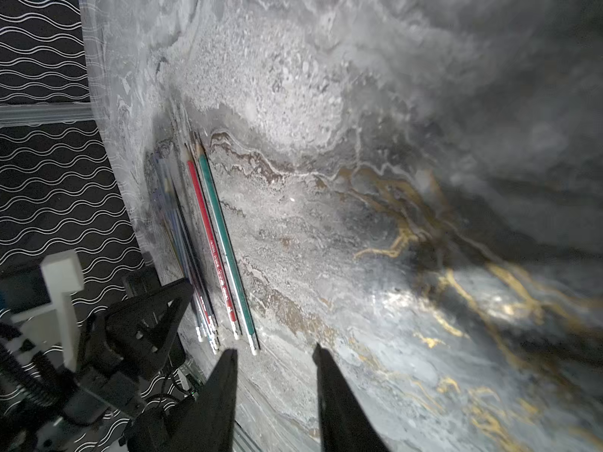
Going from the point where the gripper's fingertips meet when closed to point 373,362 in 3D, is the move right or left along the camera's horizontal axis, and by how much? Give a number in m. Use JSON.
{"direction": "right", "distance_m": 0.042}

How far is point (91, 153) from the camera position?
2.311ft

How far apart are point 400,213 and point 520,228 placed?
32 mm

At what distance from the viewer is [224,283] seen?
24.1 centimetres

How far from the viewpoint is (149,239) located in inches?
20.09

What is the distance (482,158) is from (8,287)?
0.317 metres

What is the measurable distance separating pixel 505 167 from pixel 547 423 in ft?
0.236

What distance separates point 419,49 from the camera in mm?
76

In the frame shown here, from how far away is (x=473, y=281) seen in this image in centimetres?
8.5

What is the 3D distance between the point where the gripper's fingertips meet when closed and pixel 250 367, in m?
0.195

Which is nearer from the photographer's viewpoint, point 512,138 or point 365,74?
point 512,138

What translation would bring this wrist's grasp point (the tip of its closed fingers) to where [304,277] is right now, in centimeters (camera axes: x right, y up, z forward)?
(0.9, 2.1, 5.4)

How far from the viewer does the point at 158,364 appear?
9.52 inches

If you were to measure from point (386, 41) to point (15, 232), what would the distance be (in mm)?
910

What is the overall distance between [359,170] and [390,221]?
0.022 metres

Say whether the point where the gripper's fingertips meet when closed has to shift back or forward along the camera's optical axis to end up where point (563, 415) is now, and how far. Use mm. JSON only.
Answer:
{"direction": "back", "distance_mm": 17}

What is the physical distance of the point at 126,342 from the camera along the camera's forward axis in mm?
227

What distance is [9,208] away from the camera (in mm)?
580

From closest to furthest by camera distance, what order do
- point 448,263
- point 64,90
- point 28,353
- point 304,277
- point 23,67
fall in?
point 448,263, point 304,277, point 28,353, point 23,67, point 64,90

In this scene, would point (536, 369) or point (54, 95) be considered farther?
point (54, 95)

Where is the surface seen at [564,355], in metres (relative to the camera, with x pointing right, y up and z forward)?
(0.069, -0.032, 0.074)

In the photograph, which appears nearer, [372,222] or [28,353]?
[372,222]

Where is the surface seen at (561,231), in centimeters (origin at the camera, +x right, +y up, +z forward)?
(6.3, -0.1, 6.7)

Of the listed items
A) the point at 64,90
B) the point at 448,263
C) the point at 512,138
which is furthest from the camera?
the point at 64,90

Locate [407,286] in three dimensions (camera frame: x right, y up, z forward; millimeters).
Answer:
(40, -22, 102)

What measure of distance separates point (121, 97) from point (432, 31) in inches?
17.56

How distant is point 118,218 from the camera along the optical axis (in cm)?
72.3
